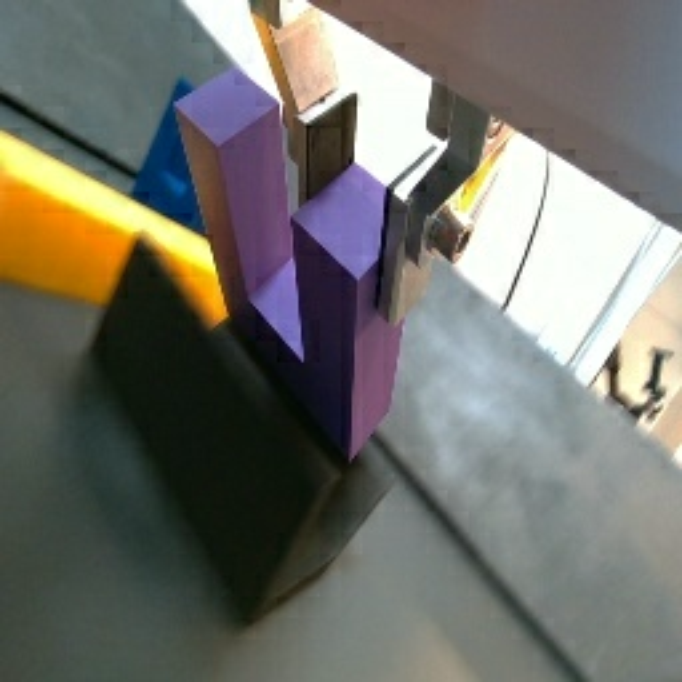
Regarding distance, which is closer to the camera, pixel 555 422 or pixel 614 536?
pixel 614 536

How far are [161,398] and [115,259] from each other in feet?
0.278

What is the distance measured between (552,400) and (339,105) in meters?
0.353

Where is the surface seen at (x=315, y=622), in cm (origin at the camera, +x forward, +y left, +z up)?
(16.1, 0.7, -8.1)

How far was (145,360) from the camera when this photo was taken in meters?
0.170

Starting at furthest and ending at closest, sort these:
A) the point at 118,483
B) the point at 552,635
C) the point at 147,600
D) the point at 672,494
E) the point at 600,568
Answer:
1. the point at 672,494
2. the point at 600,568
3. the point at 552,635
4. the point at 118,483
5. the point at 147,600

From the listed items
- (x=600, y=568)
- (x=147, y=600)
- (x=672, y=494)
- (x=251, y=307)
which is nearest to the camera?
(x=147, y=600)

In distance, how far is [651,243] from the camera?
1.520 feet

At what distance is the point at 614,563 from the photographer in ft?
1.058

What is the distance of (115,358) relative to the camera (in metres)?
0.179

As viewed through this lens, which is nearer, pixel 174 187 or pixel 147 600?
pixel 147 600

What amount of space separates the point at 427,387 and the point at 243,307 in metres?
0.240

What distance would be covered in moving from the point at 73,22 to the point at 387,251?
0.443 m

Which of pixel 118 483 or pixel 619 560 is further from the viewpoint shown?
pixel 619 560

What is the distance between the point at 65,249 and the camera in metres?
0.195

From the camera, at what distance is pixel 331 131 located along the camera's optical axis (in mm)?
130

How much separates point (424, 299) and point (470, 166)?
0.355 m

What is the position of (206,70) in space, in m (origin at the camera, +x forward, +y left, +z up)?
(0.566, 0.173, 0.281)

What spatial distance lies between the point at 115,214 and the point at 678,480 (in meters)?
0.456

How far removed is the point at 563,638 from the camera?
0.297 metres

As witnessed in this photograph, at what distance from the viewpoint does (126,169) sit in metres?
0.448

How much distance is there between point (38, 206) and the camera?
179 mm

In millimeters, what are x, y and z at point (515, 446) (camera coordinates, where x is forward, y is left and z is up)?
(369, -162, -68)
